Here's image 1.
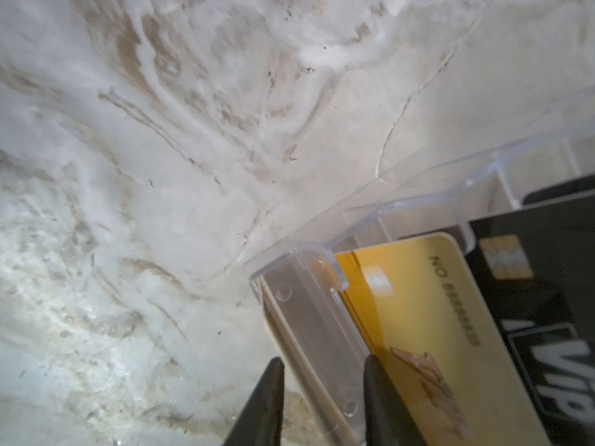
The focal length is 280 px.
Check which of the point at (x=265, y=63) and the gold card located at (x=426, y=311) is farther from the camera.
Of the point at (x=265, y=63) and the gold card located at (x=426, y=311), the more distant from the viewpoint is the point at (x=265, y=63).
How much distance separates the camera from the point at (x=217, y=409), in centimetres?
The depth of the point at (x=217, y=409) is 12.7 cm.
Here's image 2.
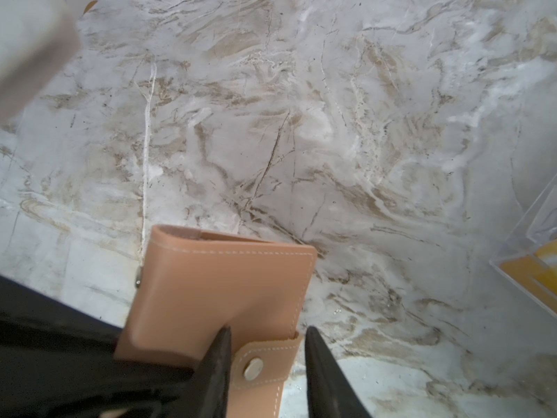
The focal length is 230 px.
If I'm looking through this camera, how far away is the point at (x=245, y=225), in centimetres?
The range from the camera to the point at (x=245, y=225) is 21.6 cm.
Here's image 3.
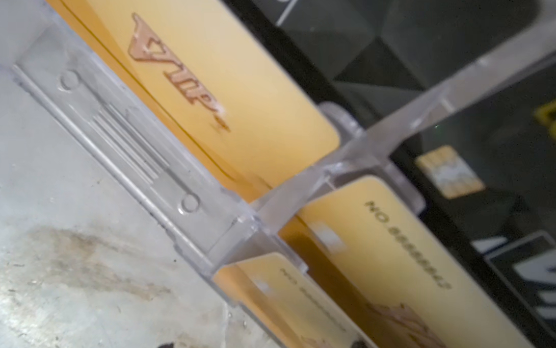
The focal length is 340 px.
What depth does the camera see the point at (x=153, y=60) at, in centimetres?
The point at (x=153, y=60) sits 8.4 cm from the camera.
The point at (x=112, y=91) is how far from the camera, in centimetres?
From the lens, the point at (x=112, y=91) is about 12.6 cm away.
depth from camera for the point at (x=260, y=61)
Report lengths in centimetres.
In camera coordinates, the point at (x=260, y=61) has a depth of 6.4 cm.
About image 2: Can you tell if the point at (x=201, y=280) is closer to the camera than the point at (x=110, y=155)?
Yes.
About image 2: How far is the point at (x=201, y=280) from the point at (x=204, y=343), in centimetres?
The 3D distance between the point at (x=201, y=280) and the point at (x=204, y=343) comes to 2.7 cm.
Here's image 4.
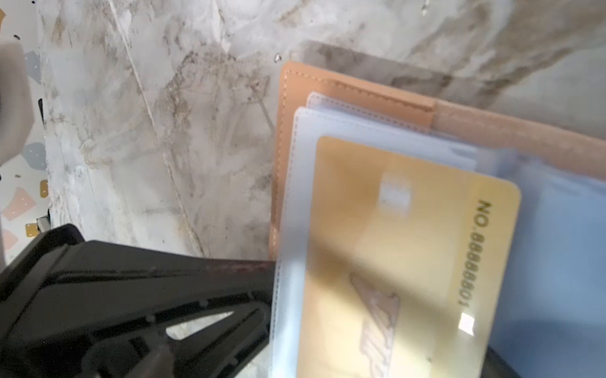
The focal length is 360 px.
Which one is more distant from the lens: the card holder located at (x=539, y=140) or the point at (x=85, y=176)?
Checking the card holder located at (x=539, y=140) against the point at (x=85, y=176), the farther from the camera turns out to be the point at (x=85, y=176).
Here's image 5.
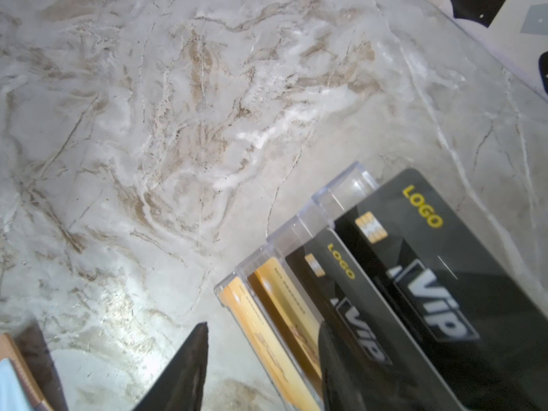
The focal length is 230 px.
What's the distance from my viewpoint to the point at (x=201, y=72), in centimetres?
The range from the camera to the point at (x=201, y=72) is 21.4 cm.
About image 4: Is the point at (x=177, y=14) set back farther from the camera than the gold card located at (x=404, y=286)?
Yes.
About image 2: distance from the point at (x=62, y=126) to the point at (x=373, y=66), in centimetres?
Measured point to point, the point at (x=62, y=126) and the point at (x=373, y=66) are 35.9 cm apart.
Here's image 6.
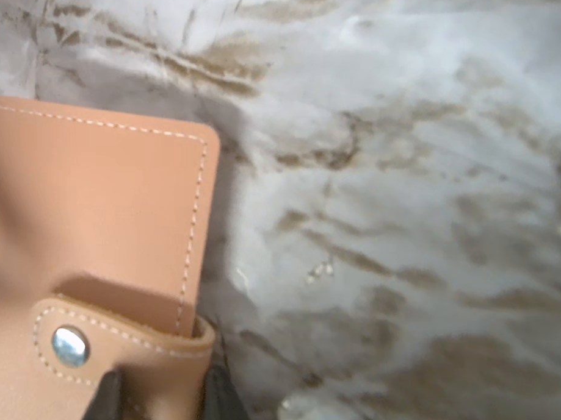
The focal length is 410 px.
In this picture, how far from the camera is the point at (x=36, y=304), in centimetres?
Looking through the camera, the point at (x=36, y=304) is about 8.9 cm away.
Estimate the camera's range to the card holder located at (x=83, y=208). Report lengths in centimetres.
The camera depth at the card holder located at (x=83, y=208) is 9.1 cm.
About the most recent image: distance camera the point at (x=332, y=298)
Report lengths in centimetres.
The distance from the camera to the point at (x=332, y=298) is 9.4 cm.
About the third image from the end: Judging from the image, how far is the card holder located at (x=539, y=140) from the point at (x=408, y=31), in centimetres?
The distance separating the card holder located at (x=539, y=140) and the point at (x=408, y=31) is roughly 4.5 cm.
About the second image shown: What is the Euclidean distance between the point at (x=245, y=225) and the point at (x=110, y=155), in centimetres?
Measured point to point, the point at (x=245, y=225) and the point at (x=110, y=155) are 17.4 cm apart.
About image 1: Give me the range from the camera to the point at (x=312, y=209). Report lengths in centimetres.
The camera is separated from the point at (x=312, y=209) by 12.6 cm.
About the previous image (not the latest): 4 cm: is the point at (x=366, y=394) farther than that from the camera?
Yes.
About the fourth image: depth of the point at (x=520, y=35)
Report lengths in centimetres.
The range from the camera to the point at (x=520, y=35) is 8.1 cm.
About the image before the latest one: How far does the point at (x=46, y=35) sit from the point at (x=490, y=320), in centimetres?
The point at (x=490, y=320) and the point at (x=46, y=35) are 40.4 cm apart.
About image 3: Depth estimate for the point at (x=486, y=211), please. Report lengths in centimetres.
Looking through the camera, the point at (x=486, y=211) is about 7.1 cm away.
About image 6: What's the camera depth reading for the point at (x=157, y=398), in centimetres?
Relative to the camera, the point at (x=157, y=398) sits at a depth of 8.9 cm.
